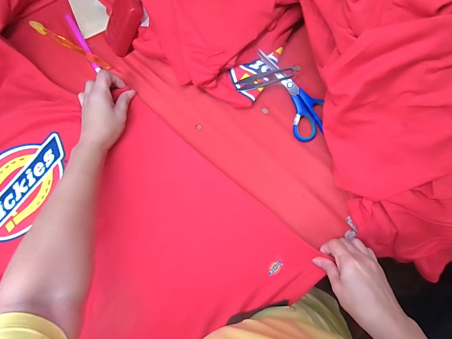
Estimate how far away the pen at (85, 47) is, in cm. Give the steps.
Edges: (67, 14), (98, 71)
True span across the view ≈ 12.1 cm
Span in pixels = √((98 - 67)² + (71 - 14)²) = 65 px
Focal length ≈ 220 px
Depth = focal length × true span / span in pixels = 220 × 12.1 / 65 = 41.0 cm
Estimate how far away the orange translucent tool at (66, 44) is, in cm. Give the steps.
Edges: (28, 21), (110, 69)
True span across the view ≈ 17.3 cm
Span in pixels = √((110 - 28)² + (69 - 21)²) = 95 px
Depth = focal length × true span / span in pixels = 220 × 17.3 / 95 = 40.1 cm
